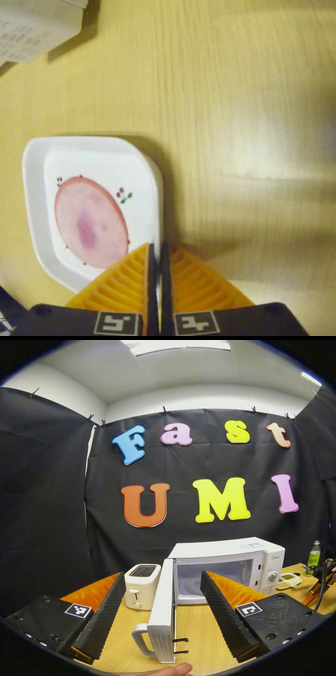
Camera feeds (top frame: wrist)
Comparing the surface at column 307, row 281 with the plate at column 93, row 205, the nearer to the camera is the surface at column 307, row 281.
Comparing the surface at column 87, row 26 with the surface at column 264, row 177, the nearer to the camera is the surface at column 264, row 177.
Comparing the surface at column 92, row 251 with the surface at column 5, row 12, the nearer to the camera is the surface at column 5, row 12.
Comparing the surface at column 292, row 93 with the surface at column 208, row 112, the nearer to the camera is the surface at column 292, row 93.
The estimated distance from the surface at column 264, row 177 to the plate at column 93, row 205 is 4.9 inches.
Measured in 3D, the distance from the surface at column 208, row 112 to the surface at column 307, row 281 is 5.0 inches.
